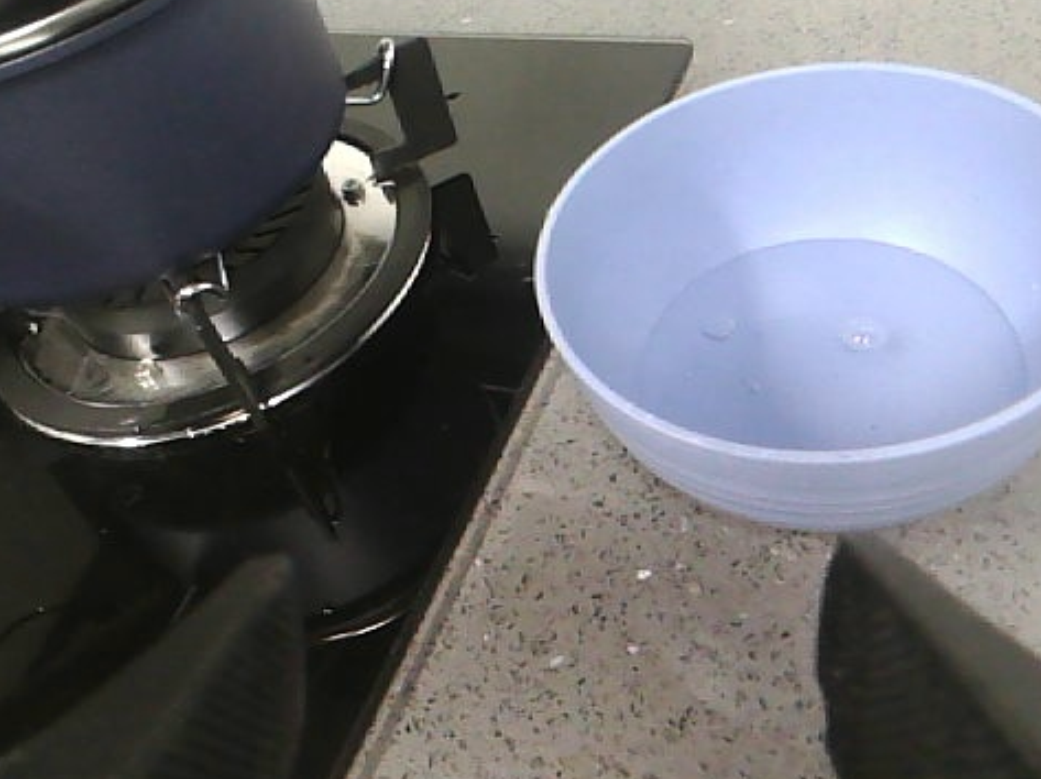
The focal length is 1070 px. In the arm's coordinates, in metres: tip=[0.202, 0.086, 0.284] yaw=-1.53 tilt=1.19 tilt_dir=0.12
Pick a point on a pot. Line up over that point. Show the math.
Pot: at (100, 86)
Where the gripper would land: below the image
Gap right in the image ≈ -0.122 m
Gap up in the image ≈ 0.188 m
Image right, in the arm's axes = (cos(yaw), sin(yaw)) = (cos(-1.53), sin(-1.53)) = (0.041, -0.999)
Image up, in the arm's axes = (-sin(yaw), cos(yaw)) = (0.999, 0.041)
Move = gap right · image right + gap up · image up = -0.122 · (0.041, -0.999) + 0.188 · (0.999, 0.041) = (0.183, 0.130) m
New position = tip + move = (0.202, 0.086) + (0.183, 0.130) = (0.385, 0.216) m
Distance to move = √(0.183² + 0.130²) = 0.224 m
Lined up before the move (within 0.02 m)? 0.224 ≥ 0.02, so no
